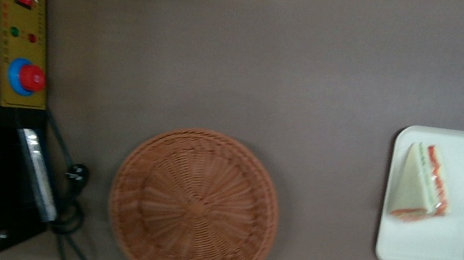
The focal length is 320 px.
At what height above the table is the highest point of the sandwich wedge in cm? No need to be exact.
8 cm

